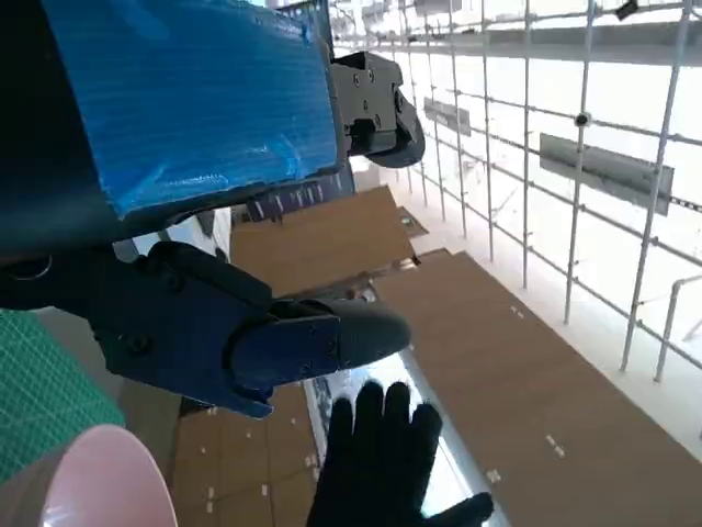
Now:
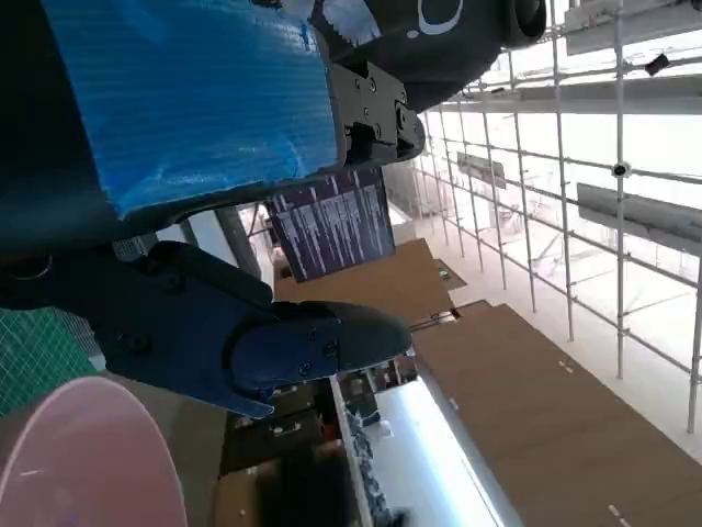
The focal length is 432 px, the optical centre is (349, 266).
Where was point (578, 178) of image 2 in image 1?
[541, 128]
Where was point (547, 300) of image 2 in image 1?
[504, 249]
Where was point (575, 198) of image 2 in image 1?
[537, 148]
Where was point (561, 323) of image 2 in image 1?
[515, 271]
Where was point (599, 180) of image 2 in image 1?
[561, 130]
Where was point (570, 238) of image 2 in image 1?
[530, 189]
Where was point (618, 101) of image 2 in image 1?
[585, 48]
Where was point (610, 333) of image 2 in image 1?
[560, 281]
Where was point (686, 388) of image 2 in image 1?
[624, 331]
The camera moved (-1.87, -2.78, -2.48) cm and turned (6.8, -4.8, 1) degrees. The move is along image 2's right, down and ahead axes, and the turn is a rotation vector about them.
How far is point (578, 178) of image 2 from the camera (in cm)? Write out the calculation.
Same point in image 1: (541, 128)
Lens distortion: small
With the camera's turn undone = (541, 128) rotated by (-6.8, 4.8, -1) degrees = (577, 175)
Disparity in y = 175 − 178 = -3 px, too small to triangulate
Estimated depth ≈ 328.2 cm
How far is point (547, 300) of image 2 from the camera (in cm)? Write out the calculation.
Same point in image 1: (504, 249)
Lens distortion: small
With the camera's turn undone = (504, 249) rotated by (-6.8, 4.8, -1) degrees = (547, 298)
Disparity in y = 298 − 300 = -2 px, too small to triangulate
Estimated depth ≈ 396.2 cm
